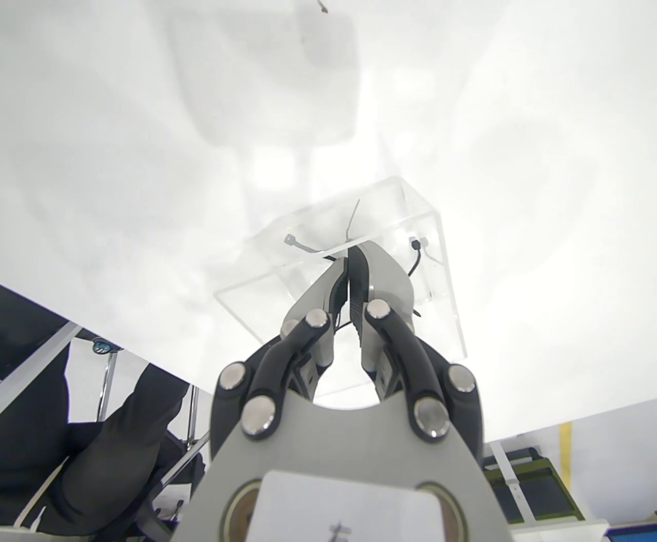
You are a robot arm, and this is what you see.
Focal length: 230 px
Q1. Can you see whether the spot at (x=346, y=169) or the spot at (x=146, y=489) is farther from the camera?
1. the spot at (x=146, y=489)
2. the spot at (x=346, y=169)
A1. 1

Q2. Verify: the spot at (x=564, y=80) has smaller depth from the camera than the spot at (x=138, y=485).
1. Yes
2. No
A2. 1

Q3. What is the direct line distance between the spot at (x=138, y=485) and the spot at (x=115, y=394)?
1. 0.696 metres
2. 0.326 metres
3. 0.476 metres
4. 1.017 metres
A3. 4

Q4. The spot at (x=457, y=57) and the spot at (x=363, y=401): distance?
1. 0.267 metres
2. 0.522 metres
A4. 1

